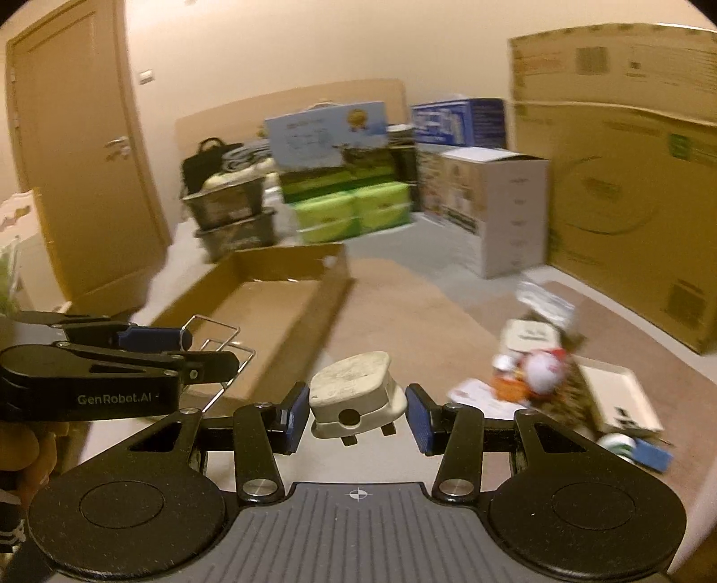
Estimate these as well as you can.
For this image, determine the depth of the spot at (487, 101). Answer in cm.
Approximately 48 centimeters.
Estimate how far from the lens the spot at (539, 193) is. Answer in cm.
Approximately 44 centimeters.
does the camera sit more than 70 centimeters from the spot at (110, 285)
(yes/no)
Yes.
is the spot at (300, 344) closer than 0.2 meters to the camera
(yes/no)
No.
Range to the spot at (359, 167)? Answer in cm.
Approximately 71 centimeters.
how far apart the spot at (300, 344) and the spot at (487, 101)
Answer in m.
Approximately 0.51 meters.
